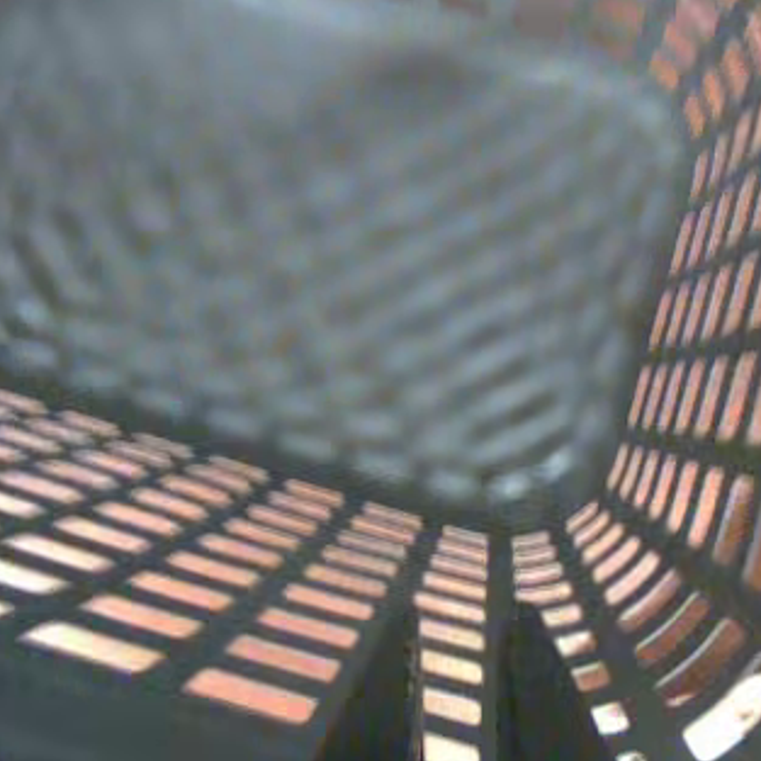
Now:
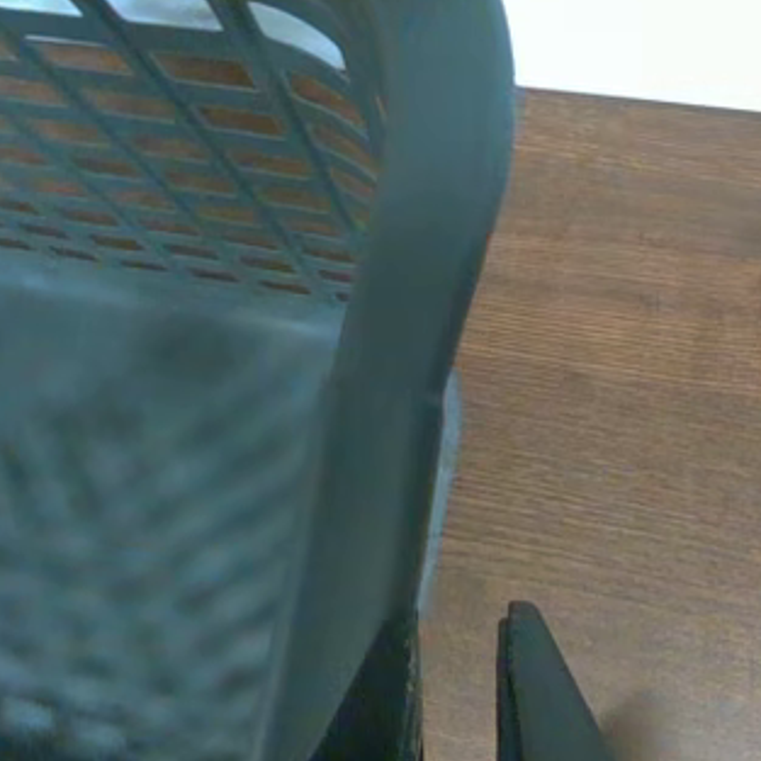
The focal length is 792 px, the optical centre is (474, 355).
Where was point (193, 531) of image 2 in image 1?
[415, 257]
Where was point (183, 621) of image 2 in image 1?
[403, 340]
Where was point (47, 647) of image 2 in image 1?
[263, 356]
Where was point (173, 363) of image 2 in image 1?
[399, 92]
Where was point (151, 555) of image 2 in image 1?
[372, 277]
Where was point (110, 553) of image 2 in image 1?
[329, 271]
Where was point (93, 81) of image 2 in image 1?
out of view
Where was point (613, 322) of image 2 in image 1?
out of view
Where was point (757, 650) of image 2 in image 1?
out of view
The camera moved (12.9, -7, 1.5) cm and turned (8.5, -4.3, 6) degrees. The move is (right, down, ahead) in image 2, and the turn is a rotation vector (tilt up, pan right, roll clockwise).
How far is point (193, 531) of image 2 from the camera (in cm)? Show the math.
In image 1: (415, 257)
Lens distortion: small
With the camera's turn undone = (415, 257) rotated by (-8.5, 4.3, -6) degrees = (471, 378)
Shift in x = 471 - 193 = 278 px
Pixels from centre = 471 - 474 = -3 px
Depth = (focal length * move right - pixels from centre * move ahead) / shift = (792 * 12.9 - (-3) * 1.5) / 278 = (10216.8 - (-4.5)) / 278 = 10221.3 / 278 = 36.8 cm
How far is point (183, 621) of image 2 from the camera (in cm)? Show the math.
In image 1: (403, 340)
Lens distortion: small
With the camera's turn undone = (403, 340) rotated by (-8.5, 4.3, -6) degrees = (467, 462)
Shift in x = 467 - 183 = 284 px
Pixels from centre = 467 - 474 = -7 px
Depth = (focal length * move right - pixels from centre * move ahead) / shift = (792 * 12.9 - (-7) * 1.5) / 284 = (10216.8 - (-10.5)) / 284 = 10227.3 / 284 = 36.0 cm
